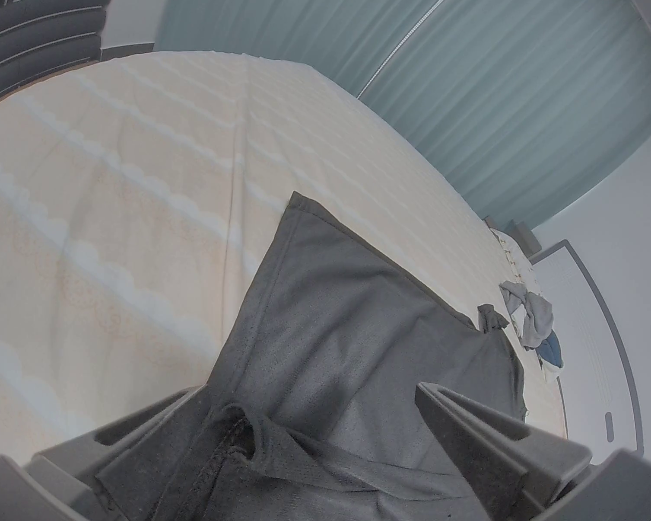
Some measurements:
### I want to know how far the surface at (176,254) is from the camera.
About 5.2 inches from the camera.

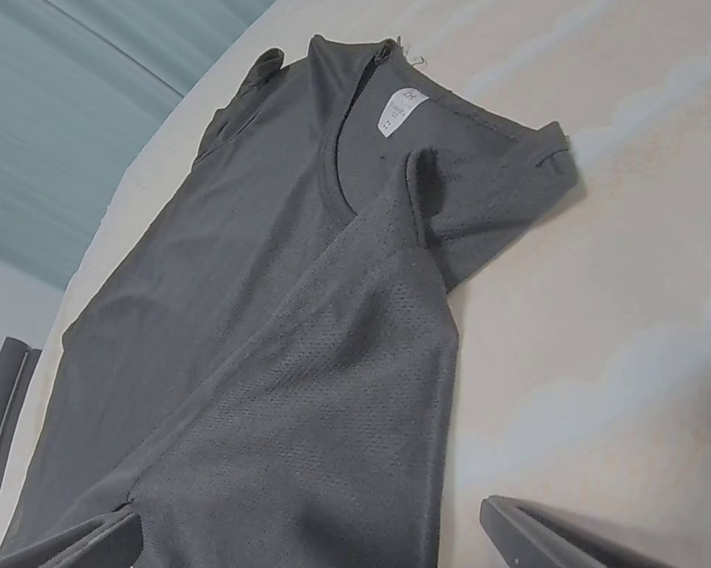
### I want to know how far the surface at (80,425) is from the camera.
About 11.2 inches from the camera.

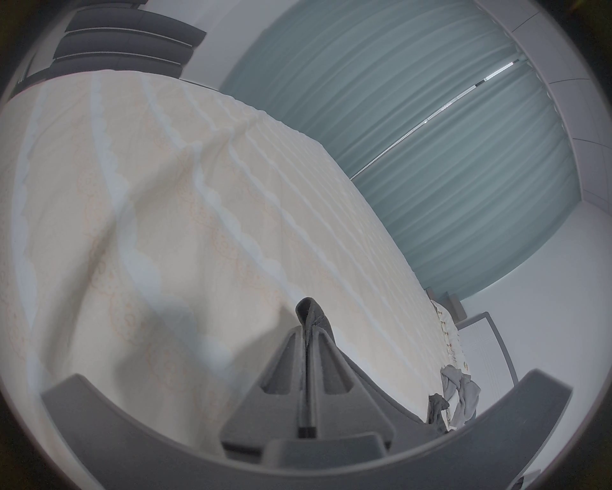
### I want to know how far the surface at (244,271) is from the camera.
About 4.6 inches from the camera.

